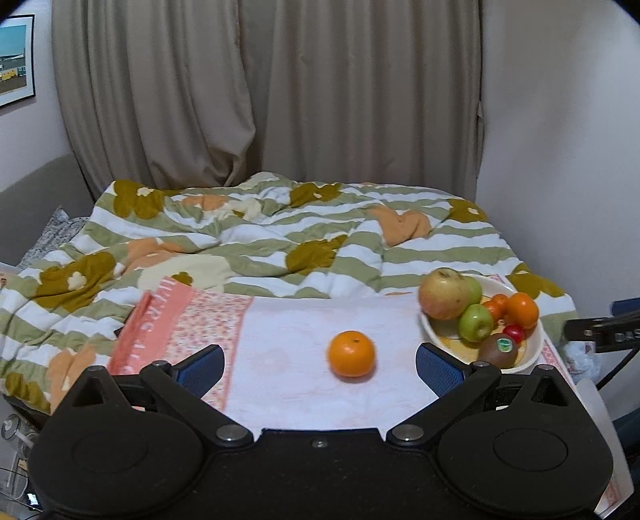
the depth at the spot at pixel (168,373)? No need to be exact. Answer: 0.10 m
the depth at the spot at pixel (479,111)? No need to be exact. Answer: 1.12 m
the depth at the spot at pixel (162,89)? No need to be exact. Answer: 1.04 m
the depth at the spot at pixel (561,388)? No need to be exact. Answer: 0.07 m
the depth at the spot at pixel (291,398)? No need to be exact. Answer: 0.34 m
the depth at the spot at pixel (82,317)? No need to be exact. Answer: 0.69 m
